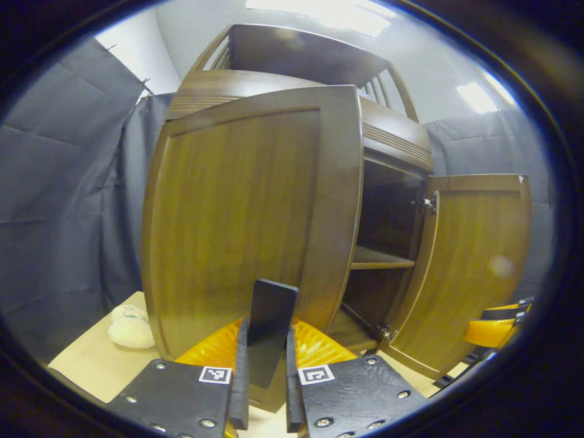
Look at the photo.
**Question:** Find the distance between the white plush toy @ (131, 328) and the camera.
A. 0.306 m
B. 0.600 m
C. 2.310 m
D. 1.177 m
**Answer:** A.

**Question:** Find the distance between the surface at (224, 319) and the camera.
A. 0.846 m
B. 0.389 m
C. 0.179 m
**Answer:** C.

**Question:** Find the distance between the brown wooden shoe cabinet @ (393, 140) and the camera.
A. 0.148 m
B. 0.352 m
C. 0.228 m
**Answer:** B.

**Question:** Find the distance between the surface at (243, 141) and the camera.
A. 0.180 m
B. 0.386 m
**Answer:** A.

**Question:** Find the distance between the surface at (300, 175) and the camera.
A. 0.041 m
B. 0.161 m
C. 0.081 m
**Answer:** B.

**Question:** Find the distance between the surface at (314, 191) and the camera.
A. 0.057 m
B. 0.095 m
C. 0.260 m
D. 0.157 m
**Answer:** D.

